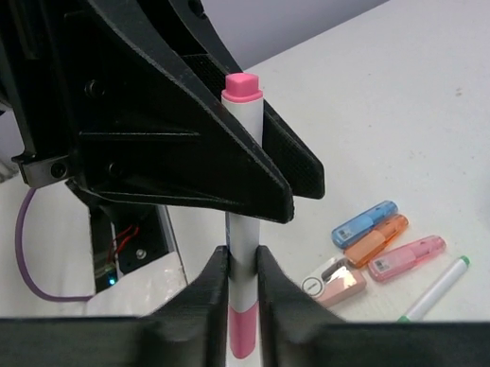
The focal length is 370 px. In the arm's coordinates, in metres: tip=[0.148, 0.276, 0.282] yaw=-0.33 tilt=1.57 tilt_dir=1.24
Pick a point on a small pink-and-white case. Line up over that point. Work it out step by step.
Small pink-and-white case: at (335, 283)
Where the gripper would land: (244, 245)
Gap right in the image ~ 0.023 m
Gap up in the image ~ 0.100 m, after correcting for the viewing angle (in raw pixels, the point is below the landing spot)
Image right, in the arm's axes = (cos(yaw), sin(yaw)) = (cos(-0.33), sin(-0.33)) = (0.946, -0.324)
Image up, in the arm's axes = (-sin(yaw), cos(yaw)) = (0.324, 0.946)
Move = gap right * image right + gap up * image up = 0.023 * (0.946, -0.324) + 0.100 * (0.324, 0.946) = (0.054, 0.087) m
Target = tip + move = (0.148, 0.276) + (0.054, 0.087) = (0.202, 0.363) m
Length of the move = sqrt(0.054**2 + 0.087**2) = 0.102 m
Lined up to begin with (within 0.02 m)? 0.102 >= 0.02, so no
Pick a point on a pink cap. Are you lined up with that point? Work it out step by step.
Pink cap: at (242, 87)
Where the gripper would land: (244, 245)
Gap right in the image ~ 0.019 m
Gap up in the image ~ 0.013 m
Image right, in the arm's axes = (cos(yaw), sin(yaw)) = (cos(-0.33), sin(-0.33)) = (0.946, -0.324)
Image up, in the arm's axes = (-sin(yaw), cos(yaw)) = (0.324, 0.946)
Move = gap right * image right + gap up * image up = 0.019 * (0.946, -0.324) + 0.013 * (0.324, 0.946) = (0.022, 0.006) m
Target = tip + move = (0.148, 0.276) + (0.022, 0.006) = (0.170, 0.282) m
Length of the move = sqrt(0.022**2 + 0.006**2) = 0.023 m
Lined up (within 0.02 m)? 0.023 >= 0.02, so no
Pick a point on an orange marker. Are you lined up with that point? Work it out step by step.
Orange marker: at (377, 240)
Where the gripper would land: (244, 245)
Gap right in the image ~ 0.076 m
Gap up in the image ~ 0.150 m
Image right, in the arm's axes = (cos(yaw), sin(yaw)) = (cos(-0.33), sin(-0.33)) = (0.946, -0.324)
Image up, in the arm's axes = (-sin(yaw), cos(yaw)) = (0.324, 0.946)
Move = gap right * image right + gap up * image up = 0.076 * (0.946, -0.324) + 0.150 * (0.324, 0.946) = (0.120, 0.117) m
Target = tip + move = (0.148, 0.276) + (0.120, 0.117) = (0.268, 0.393) m
Length of the move = sqrt(0.120**2 + 0.117**2) = 0.168 m
Lined up (within 0.02 m)? 0.168 >= 0.02, so no
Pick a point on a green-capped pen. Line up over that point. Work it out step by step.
Green-capped pen: at (436, 290)
Where the gripper would land: (244, 245)
Gap right in the image ~ 0.120 m
Gap up in the image ~ 0.087 m, after correcting for the viewing angle (in raw pixels, the point is below the landing spot)
Image right, in the arm's axes = (cos(yaw), sin(yaw)) = (cos(-0.33), sin(-0.33)) = (0.946, -0.324)
Image up, in the arm's axes = (-sin(yaw), cos(yaw)) = (0.324, 0.946)
Move = gap right * image right + gap up * image up = 0.120 * (0.946, -0.324) + 0.087 * (0.324, 0.946) = (0.142, 0.043) m
Target = tip + move = (0.148, 0.276) + (0.142, 0.043) = (0.290, 0.319) m
Length of the move = sqrt(0.142**2 + 0.043**2) = 0.148 m
Lined up to begin with (within 0.02 m)? 0.148 >= 0.02, so no
